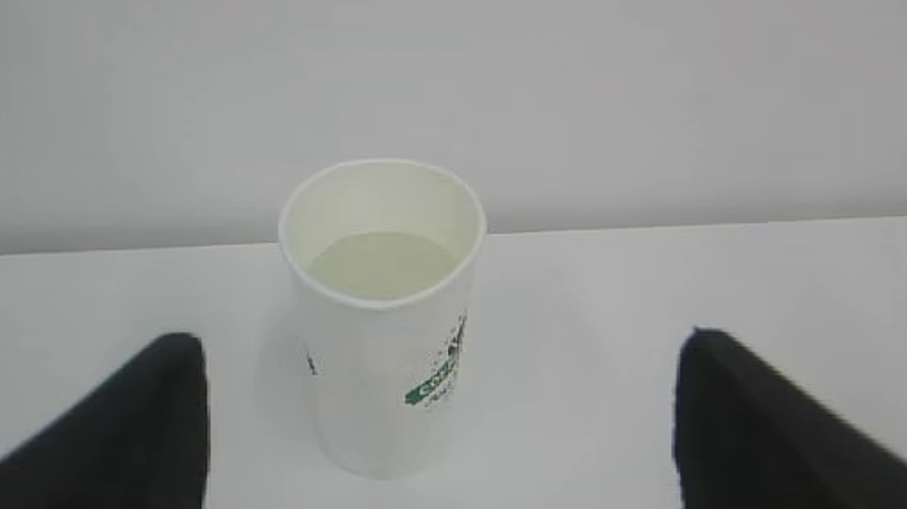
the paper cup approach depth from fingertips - 0.160 m
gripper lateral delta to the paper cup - 0.017 m left
